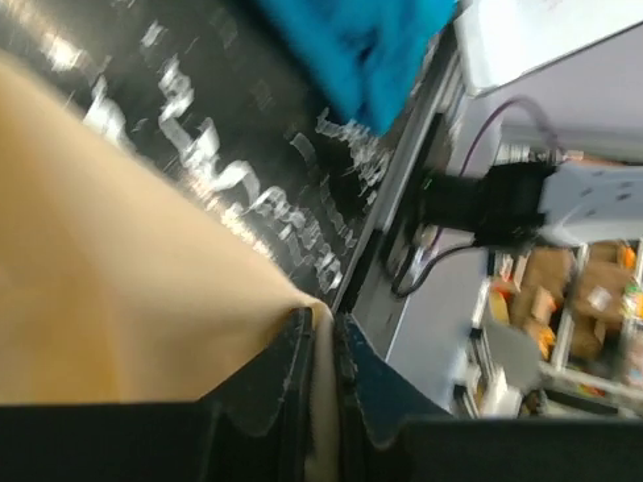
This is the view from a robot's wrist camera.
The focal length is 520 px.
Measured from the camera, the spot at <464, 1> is 49.4cm away.
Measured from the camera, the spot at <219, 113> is 27.2cm away.
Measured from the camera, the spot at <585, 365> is 321.0cm away.
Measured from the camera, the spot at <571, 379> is 320.5cm away.
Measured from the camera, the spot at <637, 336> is 315.8cm away.
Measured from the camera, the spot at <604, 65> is 67.0cm away.
